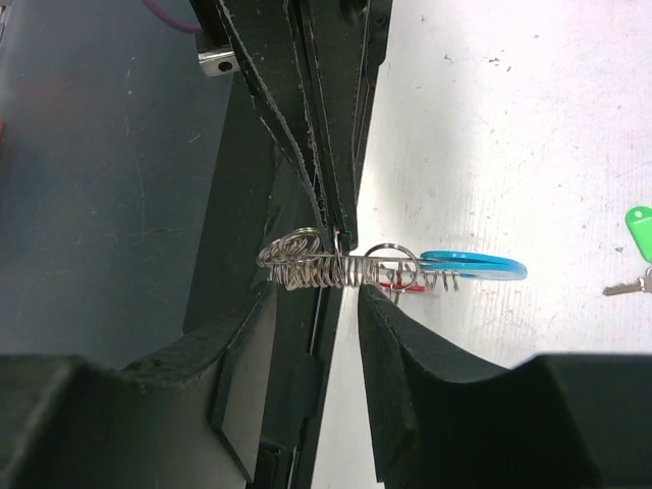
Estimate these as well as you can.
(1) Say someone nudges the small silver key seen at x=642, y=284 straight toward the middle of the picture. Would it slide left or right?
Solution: Left
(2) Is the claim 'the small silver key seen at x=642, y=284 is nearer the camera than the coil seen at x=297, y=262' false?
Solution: Yes
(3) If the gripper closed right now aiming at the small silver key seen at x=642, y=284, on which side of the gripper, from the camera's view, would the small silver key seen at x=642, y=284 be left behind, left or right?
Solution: Right
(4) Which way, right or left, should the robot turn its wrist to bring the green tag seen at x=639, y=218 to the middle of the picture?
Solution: Right
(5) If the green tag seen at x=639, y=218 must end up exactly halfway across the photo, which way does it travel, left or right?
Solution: Left
